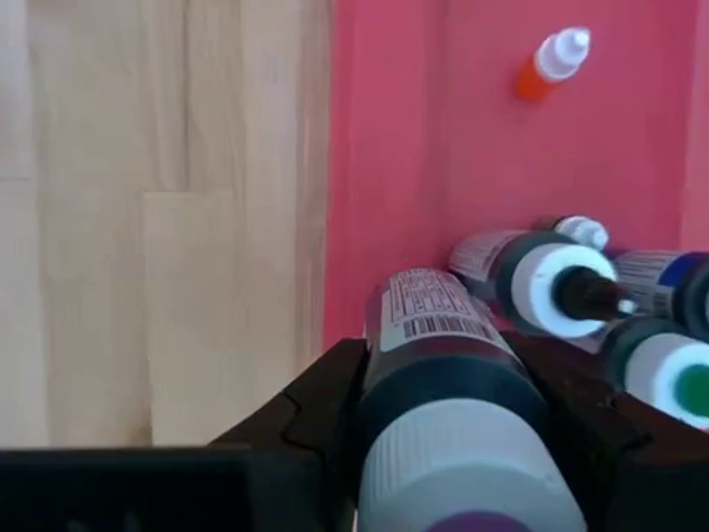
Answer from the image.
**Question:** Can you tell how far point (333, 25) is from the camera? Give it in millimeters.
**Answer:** about 220 mm

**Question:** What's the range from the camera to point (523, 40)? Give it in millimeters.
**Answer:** about 222 mm

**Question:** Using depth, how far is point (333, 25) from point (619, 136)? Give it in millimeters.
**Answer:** about 147 mm

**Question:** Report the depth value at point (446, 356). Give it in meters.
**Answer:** about 0.070 m

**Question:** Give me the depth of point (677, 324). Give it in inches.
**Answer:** about 6.0 in

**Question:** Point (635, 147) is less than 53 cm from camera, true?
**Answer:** yes

